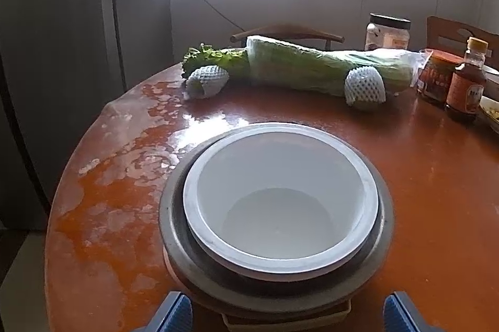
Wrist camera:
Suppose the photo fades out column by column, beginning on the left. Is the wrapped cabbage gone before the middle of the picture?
no
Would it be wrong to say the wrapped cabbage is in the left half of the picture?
yes
